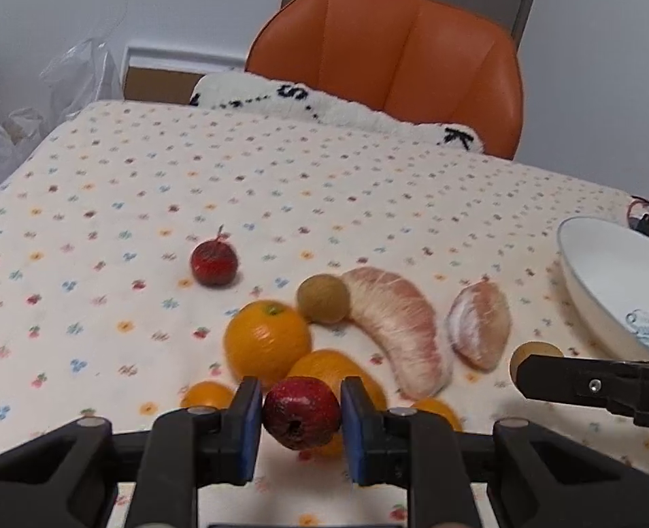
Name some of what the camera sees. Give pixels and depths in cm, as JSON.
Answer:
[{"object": "white fleecy cushion", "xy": [344, 110], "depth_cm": 78.3}, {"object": "tabletop", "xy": [106, 250], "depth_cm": 27.4}]

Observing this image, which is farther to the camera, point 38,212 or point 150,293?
point 38,212

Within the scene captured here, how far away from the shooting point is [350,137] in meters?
0.520

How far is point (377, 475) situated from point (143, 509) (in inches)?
2.15

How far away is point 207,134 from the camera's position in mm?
449

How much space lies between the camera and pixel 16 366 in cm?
19.2

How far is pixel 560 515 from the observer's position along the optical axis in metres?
0.060

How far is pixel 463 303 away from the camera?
0.922 ft

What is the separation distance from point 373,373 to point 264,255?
0.104m

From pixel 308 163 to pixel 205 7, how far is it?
4.412 ft

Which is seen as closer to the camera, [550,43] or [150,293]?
[150,293]

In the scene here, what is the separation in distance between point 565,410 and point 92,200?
321mm

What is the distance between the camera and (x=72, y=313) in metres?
0.227

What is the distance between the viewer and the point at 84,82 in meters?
1.328

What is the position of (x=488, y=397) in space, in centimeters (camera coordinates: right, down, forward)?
(8.5, 6.9, 24.8)

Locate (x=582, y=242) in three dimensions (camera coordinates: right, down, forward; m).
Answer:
(0.211, -0.018, 0.376)

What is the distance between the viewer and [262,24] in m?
1.556

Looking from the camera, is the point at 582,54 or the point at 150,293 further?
the point at 582,54
